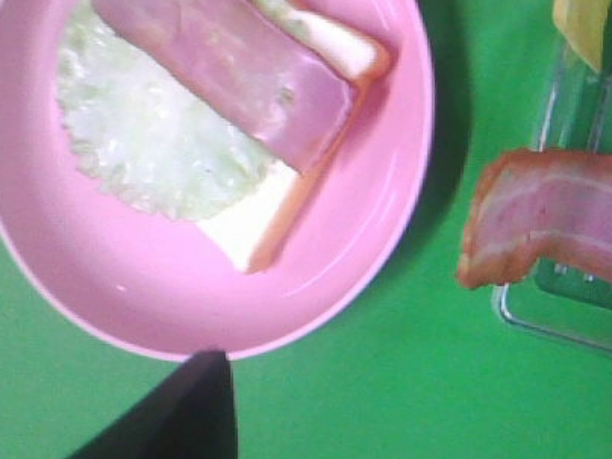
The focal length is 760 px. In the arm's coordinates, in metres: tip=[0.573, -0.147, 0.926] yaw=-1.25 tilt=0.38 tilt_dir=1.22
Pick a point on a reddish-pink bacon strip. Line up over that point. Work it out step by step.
Reddish-pink bacon strip: at (594, 212)
Spot straight below the gripper: (530, 243)
Gap right in the image ≈ 0.019 m
Gap up in the image ≈ 0.005 m
Image right, in the arm's axes = (cos(yaw), sin(yaw)) = (cos(-1.25), sin(-1.25)) = (0.315, -0.949)
Image up, in the arm's axes = (-sin(yaw), cos(yaw)) = (0.949, 0.315)
Move = gap right × image right + gap up × image up = 0.019 × (0.315, -0.949) + 0.005 × (0.949, 0.315) = (0.011, -0.016) m
New position = tip + move = (0.573, -0.147) + (0.011, -0.016) = (0.584, -0.163) m
Length of the move = √(0.011² + (-0.016)²) = 0.019 m
Already lined up (within 0.02 m)? 0.019 < 0.02, so yes
